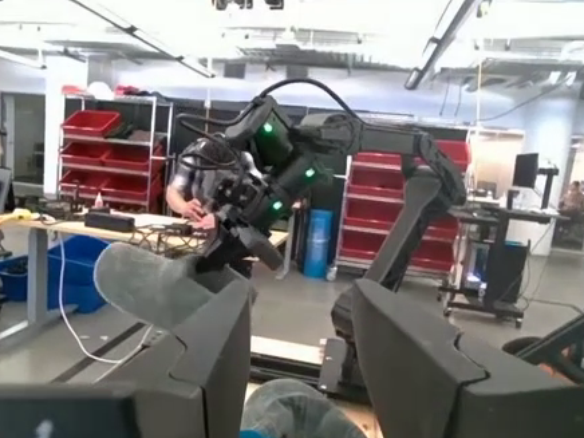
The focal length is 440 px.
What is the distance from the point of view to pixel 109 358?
248.7 centimetres

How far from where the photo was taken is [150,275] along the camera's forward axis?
1.592 feet

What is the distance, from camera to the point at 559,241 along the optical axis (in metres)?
4.780

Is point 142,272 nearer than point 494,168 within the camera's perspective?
Yes

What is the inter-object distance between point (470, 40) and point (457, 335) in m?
4.947

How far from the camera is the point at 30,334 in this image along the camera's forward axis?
8.601ft

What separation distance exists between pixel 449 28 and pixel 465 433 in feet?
14.132

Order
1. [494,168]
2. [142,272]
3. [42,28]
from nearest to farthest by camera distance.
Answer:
[142,272], [494,168], [42,28]

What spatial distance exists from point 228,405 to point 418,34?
4686mm

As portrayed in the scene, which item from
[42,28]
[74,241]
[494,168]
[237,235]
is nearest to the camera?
[237,235]

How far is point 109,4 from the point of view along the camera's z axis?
4.125m

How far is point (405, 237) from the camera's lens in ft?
2.294

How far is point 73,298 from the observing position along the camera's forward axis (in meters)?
2.989

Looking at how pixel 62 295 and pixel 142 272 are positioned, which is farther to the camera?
pixel 62 295

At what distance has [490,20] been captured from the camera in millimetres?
3992

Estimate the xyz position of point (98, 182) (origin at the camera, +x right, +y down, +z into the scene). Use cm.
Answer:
(-214.8, -40.0, 467.3)

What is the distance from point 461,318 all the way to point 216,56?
3910mm

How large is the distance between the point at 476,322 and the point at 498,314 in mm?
258

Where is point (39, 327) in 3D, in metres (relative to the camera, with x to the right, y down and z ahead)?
(-1.646, 0.707, 2.696)

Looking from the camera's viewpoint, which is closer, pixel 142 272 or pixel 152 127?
pixel 142 272

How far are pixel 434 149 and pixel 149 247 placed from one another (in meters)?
1.644

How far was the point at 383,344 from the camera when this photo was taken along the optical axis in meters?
0.084

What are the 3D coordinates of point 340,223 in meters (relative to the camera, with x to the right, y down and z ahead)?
(0.487, 0.043, 4.453)
